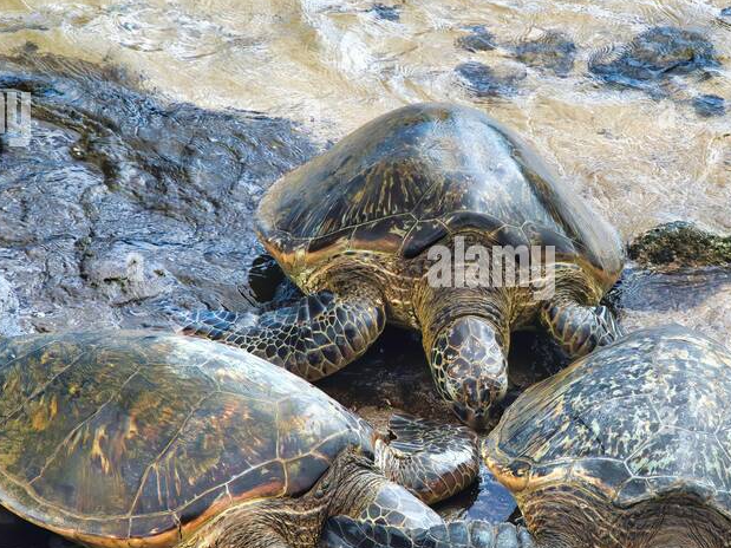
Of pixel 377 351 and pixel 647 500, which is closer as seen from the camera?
pixel 647 500

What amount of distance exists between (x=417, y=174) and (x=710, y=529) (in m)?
2.79

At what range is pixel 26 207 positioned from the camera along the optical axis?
24.4 feet

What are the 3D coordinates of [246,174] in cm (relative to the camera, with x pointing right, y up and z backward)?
(-77, 64, -824)

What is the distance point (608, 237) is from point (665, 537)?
9.36 ft

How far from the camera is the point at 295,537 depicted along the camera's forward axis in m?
5.25

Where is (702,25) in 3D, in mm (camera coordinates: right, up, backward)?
(2854, 2112, -10412)

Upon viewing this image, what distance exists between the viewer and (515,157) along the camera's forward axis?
7.20 metres

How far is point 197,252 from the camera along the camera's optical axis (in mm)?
7473

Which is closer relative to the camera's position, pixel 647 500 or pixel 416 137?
pixel 647 500

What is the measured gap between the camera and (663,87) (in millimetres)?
9583

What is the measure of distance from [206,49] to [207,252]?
296 cm

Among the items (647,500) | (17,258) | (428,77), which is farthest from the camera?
(428,77)

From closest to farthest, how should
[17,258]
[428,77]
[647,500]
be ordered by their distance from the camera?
[647,500], [17,258], [428,77]

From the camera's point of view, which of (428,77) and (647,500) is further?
(428,77)

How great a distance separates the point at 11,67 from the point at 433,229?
3.96m

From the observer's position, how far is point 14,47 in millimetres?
9595

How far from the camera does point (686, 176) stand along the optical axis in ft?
28.2

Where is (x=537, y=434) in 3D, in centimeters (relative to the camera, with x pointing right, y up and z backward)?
(78, -73, -560)

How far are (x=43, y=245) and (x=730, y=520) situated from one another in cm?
411

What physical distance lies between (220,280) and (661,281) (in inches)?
105

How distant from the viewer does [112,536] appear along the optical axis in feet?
16.5

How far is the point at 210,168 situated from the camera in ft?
27.1
